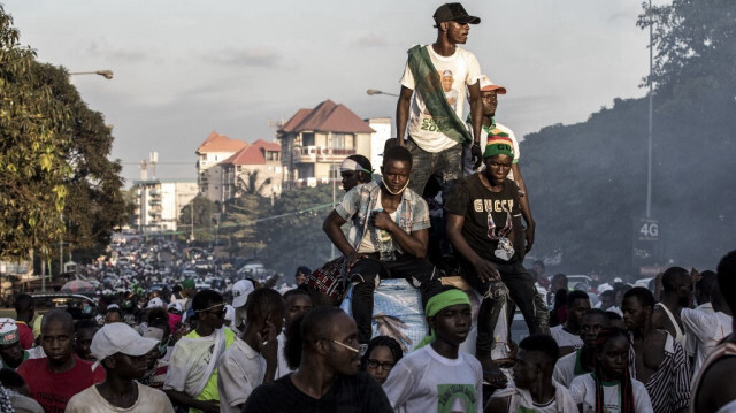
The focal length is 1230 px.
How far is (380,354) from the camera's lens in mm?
7625

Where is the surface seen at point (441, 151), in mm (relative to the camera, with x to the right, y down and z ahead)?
(599, -453, 10125)

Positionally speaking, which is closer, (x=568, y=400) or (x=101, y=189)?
(x=568, y=400)

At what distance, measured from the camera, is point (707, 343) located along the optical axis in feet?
29.5

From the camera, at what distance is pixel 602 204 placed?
5797cm

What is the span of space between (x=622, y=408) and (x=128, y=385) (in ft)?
9.80

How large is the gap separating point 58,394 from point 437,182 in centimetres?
373

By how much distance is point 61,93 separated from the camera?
47.8m

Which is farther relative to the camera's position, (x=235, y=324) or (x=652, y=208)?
(x=652, y=208)

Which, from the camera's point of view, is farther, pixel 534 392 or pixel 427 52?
pixel 427 52

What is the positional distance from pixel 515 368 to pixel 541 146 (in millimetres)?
69243

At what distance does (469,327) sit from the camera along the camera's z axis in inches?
264

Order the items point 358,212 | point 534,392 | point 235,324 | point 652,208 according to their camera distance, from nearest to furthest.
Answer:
point 534,392
point 358,212
point 235,324
point 652,208

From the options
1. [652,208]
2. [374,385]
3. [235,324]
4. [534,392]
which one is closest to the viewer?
[374,385]

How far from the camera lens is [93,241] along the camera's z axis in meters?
49.3

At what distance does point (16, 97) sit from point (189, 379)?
13.3m

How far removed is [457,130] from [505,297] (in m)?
1.94

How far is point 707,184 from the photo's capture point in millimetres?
52438

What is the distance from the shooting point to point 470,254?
8789mm

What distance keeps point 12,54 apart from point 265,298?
562 inches

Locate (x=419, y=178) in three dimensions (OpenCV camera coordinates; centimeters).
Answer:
(42, -22, 1005)

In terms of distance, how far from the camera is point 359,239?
9047mm

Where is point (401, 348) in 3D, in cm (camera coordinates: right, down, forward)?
(24, 98, 858)
